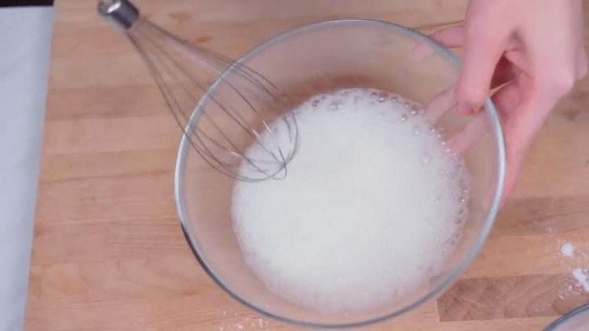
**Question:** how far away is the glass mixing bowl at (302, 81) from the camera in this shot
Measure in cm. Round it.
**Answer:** 68 cm

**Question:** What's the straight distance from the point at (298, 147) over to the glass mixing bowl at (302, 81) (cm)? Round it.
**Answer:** 5 cm

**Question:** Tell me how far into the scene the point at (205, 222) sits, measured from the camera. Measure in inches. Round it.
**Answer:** 25 in

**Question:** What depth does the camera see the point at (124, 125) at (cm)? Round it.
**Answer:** 70 cm

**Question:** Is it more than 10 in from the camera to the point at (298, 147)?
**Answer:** Yep

